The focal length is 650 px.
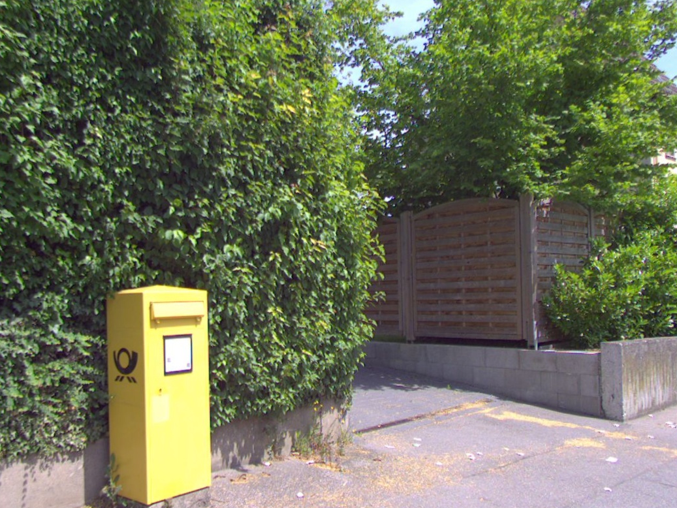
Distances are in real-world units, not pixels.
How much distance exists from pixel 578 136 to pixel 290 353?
25.5ft

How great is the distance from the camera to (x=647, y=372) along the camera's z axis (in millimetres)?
8476

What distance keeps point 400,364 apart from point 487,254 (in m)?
2.15

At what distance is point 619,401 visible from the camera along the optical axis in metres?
8.04

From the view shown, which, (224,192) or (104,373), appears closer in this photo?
(104,373)

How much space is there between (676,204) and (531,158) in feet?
14.0

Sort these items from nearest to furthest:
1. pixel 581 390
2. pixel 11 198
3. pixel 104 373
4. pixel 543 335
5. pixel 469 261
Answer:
pixel 11 198
pixel 104 373
pixel 581 390
pixel 543 335
pixel 469 261

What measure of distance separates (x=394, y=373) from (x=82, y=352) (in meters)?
6.64

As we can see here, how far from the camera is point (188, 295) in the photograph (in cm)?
387

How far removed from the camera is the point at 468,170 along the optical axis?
924 cm

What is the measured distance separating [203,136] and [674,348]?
7.58m

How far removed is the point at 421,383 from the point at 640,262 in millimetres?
3209

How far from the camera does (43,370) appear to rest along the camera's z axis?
3.50m

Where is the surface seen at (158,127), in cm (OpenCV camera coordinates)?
(-111, -75, 392)

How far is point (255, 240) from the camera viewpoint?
15.3ft

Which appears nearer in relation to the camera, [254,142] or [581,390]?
[254,142]

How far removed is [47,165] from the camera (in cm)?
338

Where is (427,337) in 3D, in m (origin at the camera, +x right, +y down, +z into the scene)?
(1.39, 1.30, 10.66)

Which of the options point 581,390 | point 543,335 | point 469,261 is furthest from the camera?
point 469,261

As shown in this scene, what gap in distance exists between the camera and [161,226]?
4.09 metres

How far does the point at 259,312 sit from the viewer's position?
4.69 m

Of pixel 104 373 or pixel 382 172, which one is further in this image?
pixel 382 172

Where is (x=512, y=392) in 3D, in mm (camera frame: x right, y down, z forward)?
(2275, 1785, 8961)
